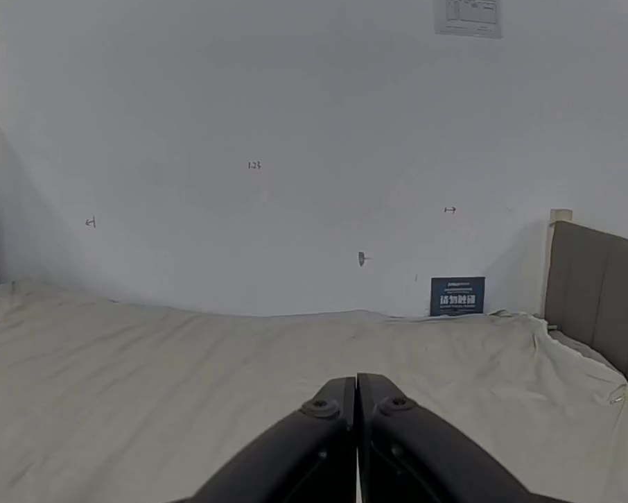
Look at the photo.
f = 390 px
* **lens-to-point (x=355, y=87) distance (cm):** 110.9
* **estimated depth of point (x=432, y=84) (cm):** 107.7
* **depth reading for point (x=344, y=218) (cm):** 119.1
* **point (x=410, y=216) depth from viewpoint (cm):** 116.4
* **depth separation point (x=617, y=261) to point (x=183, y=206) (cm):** 57.5
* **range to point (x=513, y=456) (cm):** 51.1
